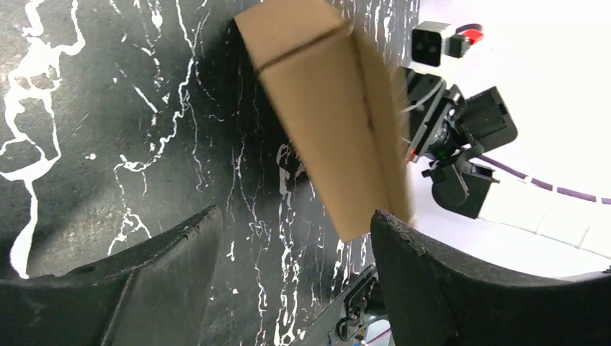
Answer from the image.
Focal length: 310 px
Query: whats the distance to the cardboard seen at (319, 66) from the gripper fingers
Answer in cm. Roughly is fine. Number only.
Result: 8
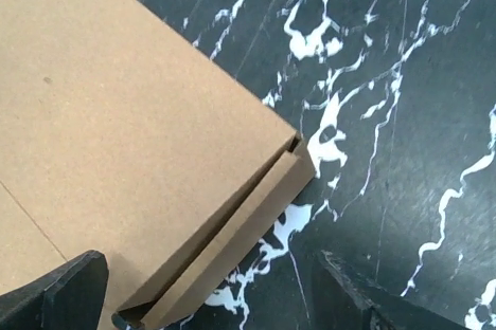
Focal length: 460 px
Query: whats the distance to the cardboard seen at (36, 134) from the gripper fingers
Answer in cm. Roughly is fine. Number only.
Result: 9
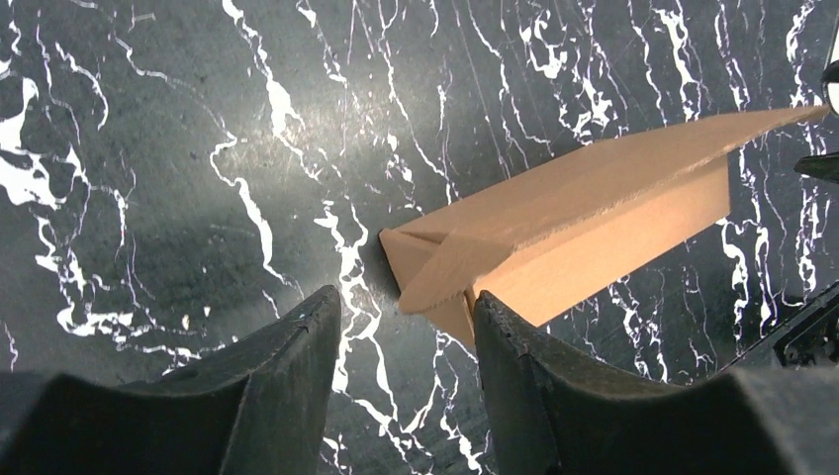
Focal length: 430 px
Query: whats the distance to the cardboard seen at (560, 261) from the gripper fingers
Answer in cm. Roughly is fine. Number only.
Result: 8
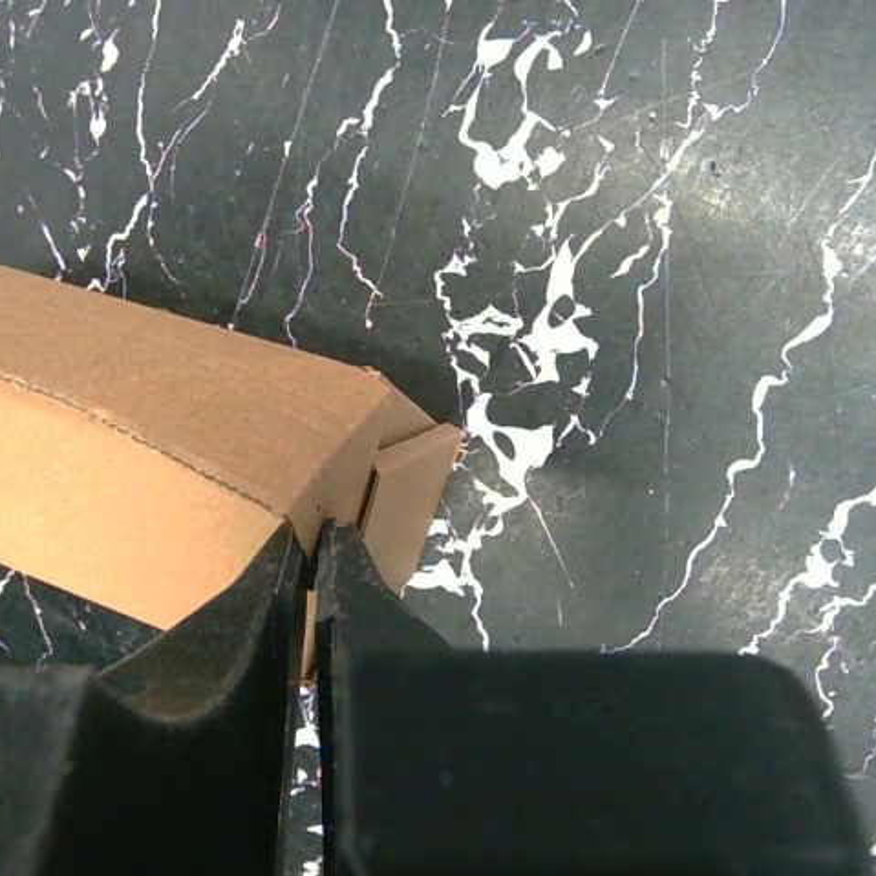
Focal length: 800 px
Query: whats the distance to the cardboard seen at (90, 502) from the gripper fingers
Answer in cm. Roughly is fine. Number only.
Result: 6
